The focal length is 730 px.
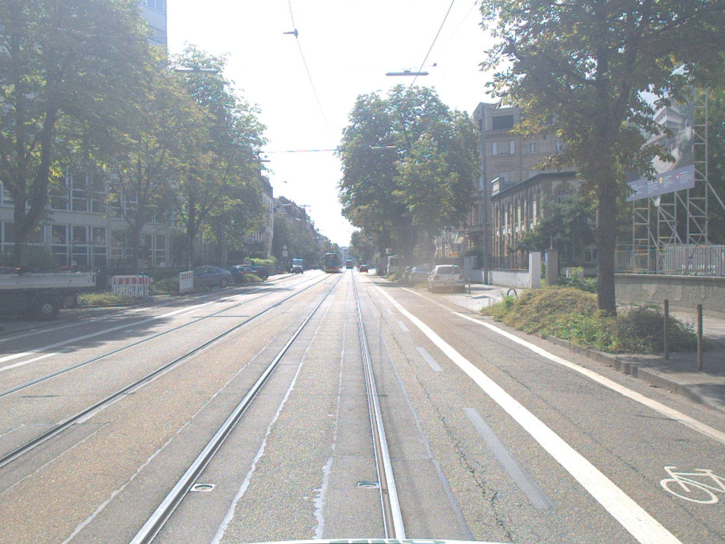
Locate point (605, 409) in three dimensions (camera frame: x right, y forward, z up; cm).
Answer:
(271, 821, -146)

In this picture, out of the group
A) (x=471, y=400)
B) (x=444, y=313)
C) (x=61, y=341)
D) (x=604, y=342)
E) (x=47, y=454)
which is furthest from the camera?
(x=444, y=313)

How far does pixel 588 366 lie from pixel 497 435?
18.1ft

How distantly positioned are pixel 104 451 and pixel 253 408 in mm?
2020

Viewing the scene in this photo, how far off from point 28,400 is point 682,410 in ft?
25.0

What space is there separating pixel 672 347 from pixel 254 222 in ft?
192

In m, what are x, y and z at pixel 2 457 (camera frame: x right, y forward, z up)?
(-3.00, 6.05, -1.47)

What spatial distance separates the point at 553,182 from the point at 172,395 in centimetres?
5209

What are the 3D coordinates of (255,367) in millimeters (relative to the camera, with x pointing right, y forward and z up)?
(-1632, 11115, -1384)

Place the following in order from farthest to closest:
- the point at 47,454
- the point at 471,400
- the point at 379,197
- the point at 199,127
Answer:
the point at 379,197 > the point at 199,127 > the point at 471,400 > the point at 47,454

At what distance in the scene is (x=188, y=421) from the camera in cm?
740

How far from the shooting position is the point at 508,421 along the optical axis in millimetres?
7440

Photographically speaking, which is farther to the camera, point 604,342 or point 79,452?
point 604,342

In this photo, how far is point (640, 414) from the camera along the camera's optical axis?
808cm

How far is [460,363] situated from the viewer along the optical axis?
11.6 m

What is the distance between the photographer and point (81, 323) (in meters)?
20.6

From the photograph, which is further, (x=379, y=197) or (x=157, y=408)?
(x=379, y=197)

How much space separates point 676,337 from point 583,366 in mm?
2253

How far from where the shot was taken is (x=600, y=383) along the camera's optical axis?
1000 cm

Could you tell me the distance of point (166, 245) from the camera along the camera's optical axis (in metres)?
67.3

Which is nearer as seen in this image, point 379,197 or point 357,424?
point 357,424

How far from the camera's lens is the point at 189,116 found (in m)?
36.6

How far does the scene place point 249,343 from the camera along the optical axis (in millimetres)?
14397
